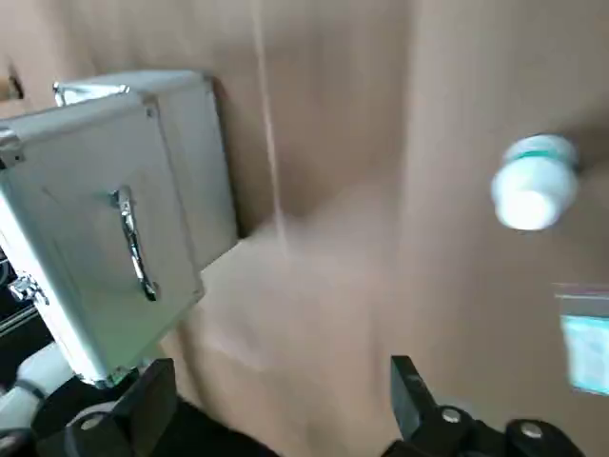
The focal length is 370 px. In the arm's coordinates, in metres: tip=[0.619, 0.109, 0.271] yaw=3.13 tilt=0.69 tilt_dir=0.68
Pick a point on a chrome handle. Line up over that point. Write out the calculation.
Chrome handle: pixel (124, 199)
Where the gripper would land: (448, 166)
Error right in the picture: about -0.244 m
Error up in the picture: about -0.023 m
Picture right, in the arm's axes = (cos(yaw), sin(yaw)) = (cos(3.13), sin(3.13)) = (-1.000, 0.012)
Picture up, in the arm's axes = (-sin(yaw), cos(yaw)) = (-0.012, -1.000)
Move = error right * picture right + error up * picture up = -0.244 * (-1.000, 0.012) + (-0.023) * (-0.012, -1.000) = (0.244, 0.020) m
New position = tip + move = (0.619, 0.109) + (0.244, 0.020) = (0.863, 0.129) m
Length of the move = sqrt(0.244^2 + 0.020^2) = 0.245 m
Already lined up (within 0.02 m)? 0.245 >= 0.02, so no
